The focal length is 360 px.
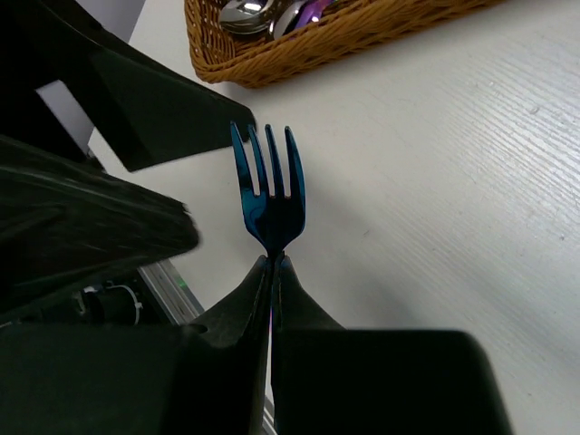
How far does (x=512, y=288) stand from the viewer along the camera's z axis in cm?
25.1

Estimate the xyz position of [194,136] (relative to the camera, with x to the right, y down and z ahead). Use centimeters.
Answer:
(-4.4, -4.0, 16.3)

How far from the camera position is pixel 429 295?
11.13 inches

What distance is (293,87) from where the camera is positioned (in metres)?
0.354

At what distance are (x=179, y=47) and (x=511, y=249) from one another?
17.05 inches

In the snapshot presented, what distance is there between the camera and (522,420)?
0.812 ft

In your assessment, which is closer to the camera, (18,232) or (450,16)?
(18,232)

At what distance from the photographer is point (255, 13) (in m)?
0.344

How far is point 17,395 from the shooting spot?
30 millimetres

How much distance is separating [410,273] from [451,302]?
0.037m

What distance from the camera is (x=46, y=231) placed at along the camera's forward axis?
10.2 cm

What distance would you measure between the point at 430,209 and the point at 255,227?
196 mm

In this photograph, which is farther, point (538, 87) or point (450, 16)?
point (450, 16)

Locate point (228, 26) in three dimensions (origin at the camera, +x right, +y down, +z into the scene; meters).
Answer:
(-0.063, -0.201, 0.360)

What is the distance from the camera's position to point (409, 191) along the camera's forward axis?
11.47 inches

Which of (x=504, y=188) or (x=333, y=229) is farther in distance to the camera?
(x=333, y=229)

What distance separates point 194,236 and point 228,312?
28mm

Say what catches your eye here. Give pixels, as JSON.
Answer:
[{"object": "iridescent blue fork", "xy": [269, 195]}]
